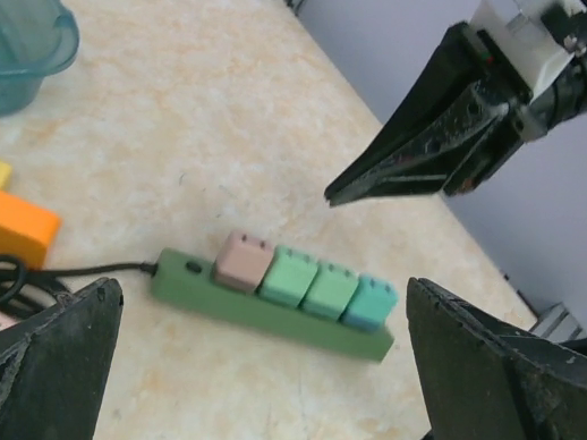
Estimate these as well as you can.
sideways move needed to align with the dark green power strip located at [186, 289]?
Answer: Left 6.7 cm.
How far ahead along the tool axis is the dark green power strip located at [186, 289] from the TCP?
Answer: Around 15.2 cm.
